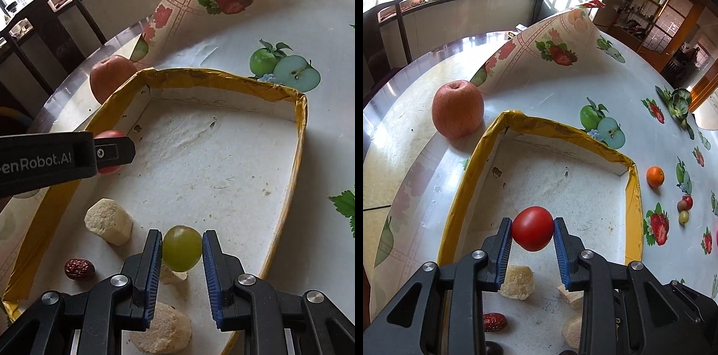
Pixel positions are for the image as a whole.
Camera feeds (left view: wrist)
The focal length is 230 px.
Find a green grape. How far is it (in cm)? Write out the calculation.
Position in the image: (182, 248)
Edge pixels: (182, 225), (182, 272)
Apparent span = 272 − 225 = 47 px
Real span ≈ 2.6 cm
Distance = focal length × real span / apparent span = 230 × 2.6 / 47 = 12.7 cm
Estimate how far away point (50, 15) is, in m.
0.723
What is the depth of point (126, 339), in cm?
14.8
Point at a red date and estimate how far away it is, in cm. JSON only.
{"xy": [79, 269], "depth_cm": 17.4}
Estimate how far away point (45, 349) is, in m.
0.043
